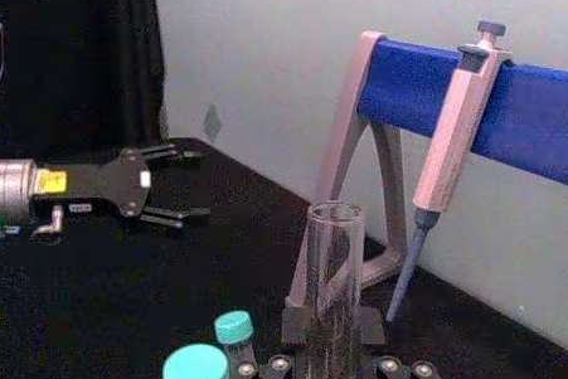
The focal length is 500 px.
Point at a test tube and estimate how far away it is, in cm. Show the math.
Location: (334, 249)
Edge pixels: (312, 311), (358, 313)
Apparent span = √((358 - 312)² + (313 - 311)²) = 46 px
True span ≈ 1.3 cm
Distance = focal length × true span / apparent span = 500 × 1.3 / 46 = 14.1 cm
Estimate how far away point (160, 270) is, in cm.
56.9
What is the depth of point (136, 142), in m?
1.077
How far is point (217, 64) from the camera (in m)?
0.881
